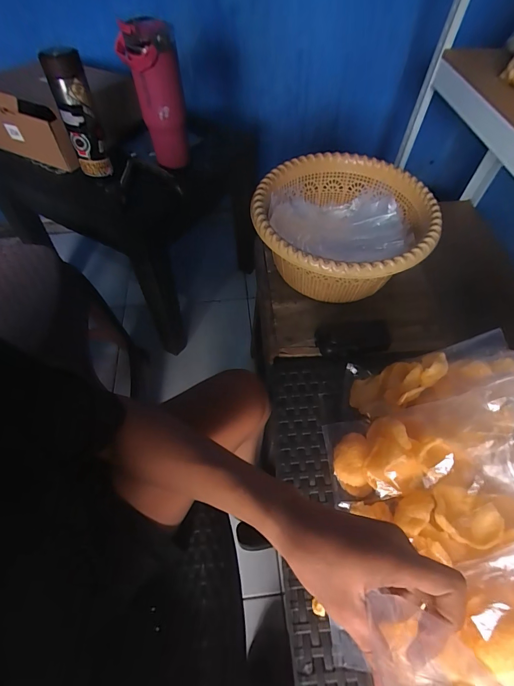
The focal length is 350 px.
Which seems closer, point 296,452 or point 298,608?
point 298,608

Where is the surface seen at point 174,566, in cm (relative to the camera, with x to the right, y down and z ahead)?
(-11.1, 30.2, 47.2)

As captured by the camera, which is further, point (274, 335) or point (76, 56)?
point (76, 56)

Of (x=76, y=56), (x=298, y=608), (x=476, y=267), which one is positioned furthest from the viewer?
(x=476, y=267)

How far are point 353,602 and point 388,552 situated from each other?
4.3cm

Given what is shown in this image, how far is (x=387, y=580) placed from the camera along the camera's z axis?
22.9 cm

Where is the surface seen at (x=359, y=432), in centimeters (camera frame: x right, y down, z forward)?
(12.2, 10.7, 41.6)

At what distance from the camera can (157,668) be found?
0.411 m

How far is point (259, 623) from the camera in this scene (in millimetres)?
677

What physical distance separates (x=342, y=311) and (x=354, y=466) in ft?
0.809

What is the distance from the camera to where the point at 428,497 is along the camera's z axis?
1.137 ft

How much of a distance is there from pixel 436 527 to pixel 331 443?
0.142 m

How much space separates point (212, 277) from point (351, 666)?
0.926 m

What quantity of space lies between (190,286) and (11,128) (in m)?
0.532

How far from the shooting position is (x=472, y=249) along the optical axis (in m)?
1.013

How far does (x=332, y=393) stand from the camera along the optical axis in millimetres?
477

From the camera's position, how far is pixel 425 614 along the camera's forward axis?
22.4 cm

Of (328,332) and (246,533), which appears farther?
(246,533)

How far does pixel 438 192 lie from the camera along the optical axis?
110.2 centimetres

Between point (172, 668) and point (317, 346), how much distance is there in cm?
44.2

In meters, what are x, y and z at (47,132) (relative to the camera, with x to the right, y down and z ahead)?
(-0.421, -0.424, 0.704)

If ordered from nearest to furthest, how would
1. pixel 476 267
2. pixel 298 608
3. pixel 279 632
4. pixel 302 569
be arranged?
pixel 302 569
pixel 298 608
pixel 279 632
pixel 476 267

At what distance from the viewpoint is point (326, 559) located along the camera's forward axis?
0.250 m
